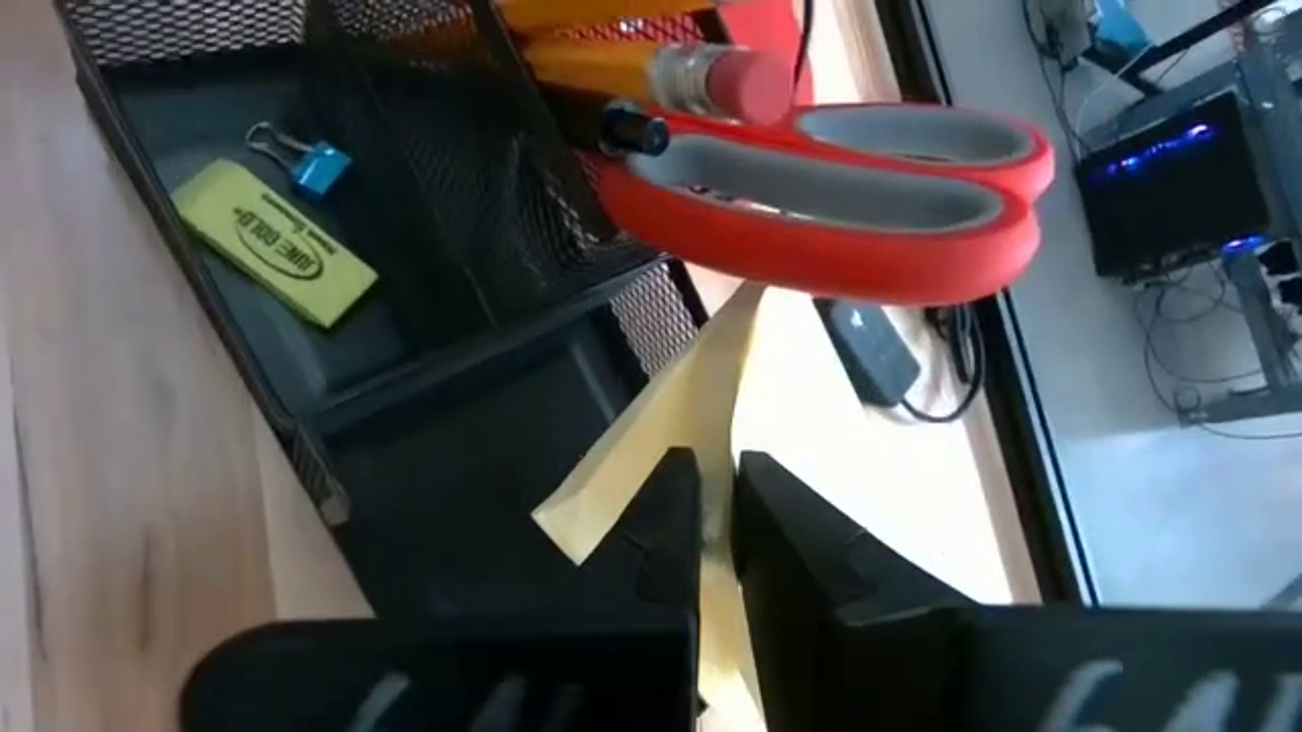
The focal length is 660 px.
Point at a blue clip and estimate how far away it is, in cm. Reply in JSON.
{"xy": [314, 163], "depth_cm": 18.1}
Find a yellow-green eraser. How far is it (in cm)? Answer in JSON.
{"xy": [241, 216], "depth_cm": 16.7}
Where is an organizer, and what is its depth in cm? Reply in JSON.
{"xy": [440, 403], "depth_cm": 18.8}
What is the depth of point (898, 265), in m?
0.08
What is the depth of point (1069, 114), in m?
2.54
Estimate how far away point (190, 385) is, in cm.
15.9
